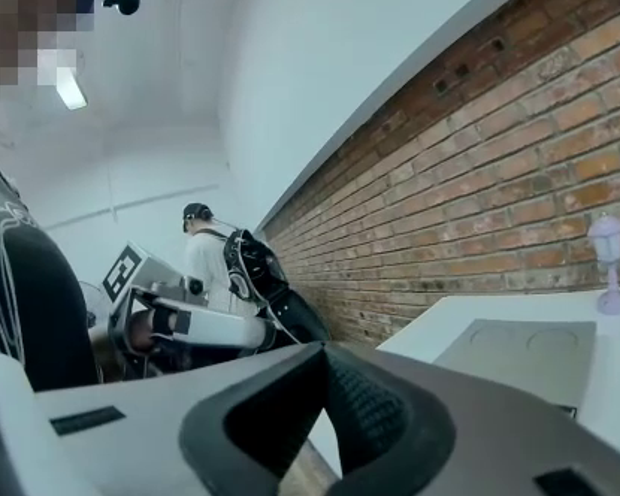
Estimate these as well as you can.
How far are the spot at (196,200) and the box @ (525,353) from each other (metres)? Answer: Just about 2.659 m.
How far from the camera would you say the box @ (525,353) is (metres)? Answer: I'd say 0.242 m.
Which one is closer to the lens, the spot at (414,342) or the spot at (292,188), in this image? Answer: The nearer one is the spot at (414,342).
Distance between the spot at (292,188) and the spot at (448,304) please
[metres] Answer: Just about 0.984 m.
